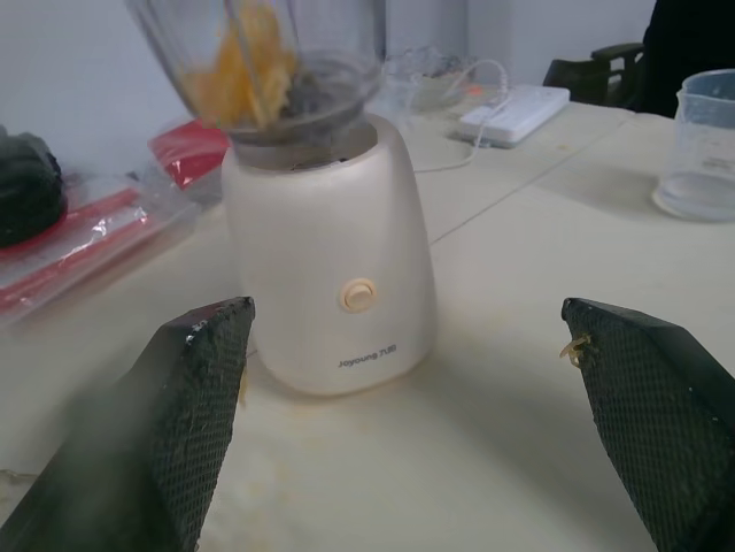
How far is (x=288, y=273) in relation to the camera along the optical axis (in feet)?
0.804

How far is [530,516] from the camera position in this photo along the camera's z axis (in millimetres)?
217

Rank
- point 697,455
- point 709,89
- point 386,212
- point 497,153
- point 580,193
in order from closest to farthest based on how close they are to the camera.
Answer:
1. point 697,455
2. point 386,212
3. point 709,89
4. point 580,193
5. point 497,153

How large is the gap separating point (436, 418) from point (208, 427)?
222mm

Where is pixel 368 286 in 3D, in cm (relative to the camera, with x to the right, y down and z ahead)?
(0.1, 0.4, 25.0)

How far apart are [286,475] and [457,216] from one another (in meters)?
0.299

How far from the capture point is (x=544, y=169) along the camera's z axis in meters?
0.511

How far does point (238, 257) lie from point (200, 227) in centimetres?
27.0

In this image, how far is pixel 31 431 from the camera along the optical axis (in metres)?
0.298

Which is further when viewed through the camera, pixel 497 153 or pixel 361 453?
pixel 497 153

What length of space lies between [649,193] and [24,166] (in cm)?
60.5

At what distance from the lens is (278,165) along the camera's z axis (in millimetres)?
233

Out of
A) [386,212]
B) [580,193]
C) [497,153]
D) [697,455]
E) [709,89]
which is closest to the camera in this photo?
[697,455]

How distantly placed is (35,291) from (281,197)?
0.304 meters

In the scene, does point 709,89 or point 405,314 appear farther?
point 709,89

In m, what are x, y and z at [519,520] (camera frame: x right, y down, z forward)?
(0.075, 0.118, 0.217)

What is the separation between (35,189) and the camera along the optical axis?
1.303 ft

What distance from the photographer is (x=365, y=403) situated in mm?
288

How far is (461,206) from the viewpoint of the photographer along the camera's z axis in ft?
1.533

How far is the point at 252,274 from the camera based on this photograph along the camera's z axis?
0.256 meters

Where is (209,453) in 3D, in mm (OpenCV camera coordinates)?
(-25, 28, 72)

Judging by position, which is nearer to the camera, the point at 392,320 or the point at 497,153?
the point at 392,320
